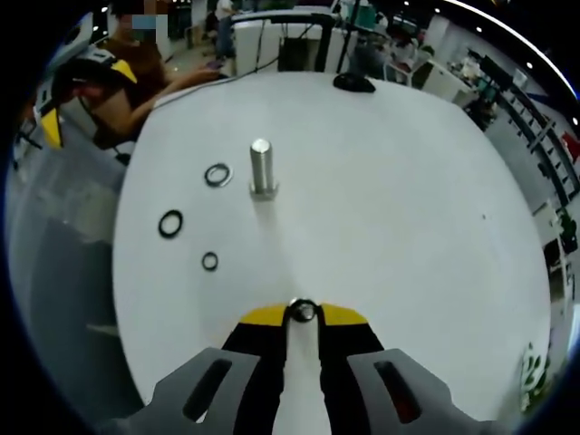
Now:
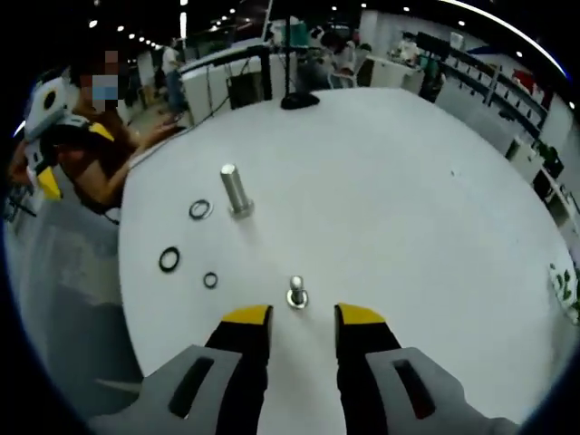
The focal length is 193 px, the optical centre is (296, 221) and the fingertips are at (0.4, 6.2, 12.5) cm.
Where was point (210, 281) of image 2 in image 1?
[209, 263]
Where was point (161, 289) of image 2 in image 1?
[156, 256]
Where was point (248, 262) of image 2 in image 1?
[257, 253]
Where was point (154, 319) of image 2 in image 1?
[142, 285]
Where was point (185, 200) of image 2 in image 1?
[203, 160]
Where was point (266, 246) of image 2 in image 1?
[280, 238]
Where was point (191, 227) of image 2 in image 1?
[203, 192]
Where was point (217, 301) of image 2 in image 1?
[213, 287]
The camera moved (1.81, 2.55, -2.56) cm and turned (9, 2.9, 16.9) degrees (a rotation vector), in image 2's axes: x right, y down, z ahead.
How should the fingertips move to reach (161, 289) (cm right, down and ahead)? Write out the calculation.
Same point in image 1: (156, 256)
Lens distortion: large, but it has little effect on this depth
With the camera's turn undone = (156, 256) rotated by (-9, -2.9, -16.9) degrees = (154, 336)
Disparity in y = 336 - 289 = 47 px
Pixels from centre = 336 - 221 = 115 px
Depth = (focal length * move down - pixels from centre * move ahead) / disparity = (193 * 2.55 - 115 * (-2.56)) / 47 = (492.15 - (-294.4)) / 47 = 786.55 / 47 = 16.7 cm
Right of the camera ≈ -15.1 cm
Down from the camera ≈ 7.7 cm
Offset = (right, down, depth) - fingertips = (-15.1, 7.7, 16.7) - (0.4, 6.2, 12.5) = (-15.5, 1.5, 4.2) cm
Between the fingers? no
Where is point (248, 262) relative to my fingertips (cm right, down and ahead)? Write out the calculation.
Same point in image 1: (257, 253)
Lens distortion: small
With the camera's turn undone = (257, 253) rotated by (-9, -2.9, -16.9) degrees = (261, 298)
Disparity in y = 298 - 262 = 36 px
Pixels from centre = 298 - 221 = 77 px
Depth = (focal length * move down - pixels from centre * move ahead) / disparity = (193 * 2.55 - 77 * (-2.56)) / 36 = (492.15 - (-197.12)) / 36 = 689.27 / 36 = 19.1 cm
Right of the camera ≈ -4.9 cm
Down from the camera ≈ 4.2 cm
Offset = (right, down, depth) - fingertips = (-4.9, 4.2, 19.1) - (0.4, 6.2, 12.5) = (-5.3, -2.0, 6.6) cm
Between the fingers? no
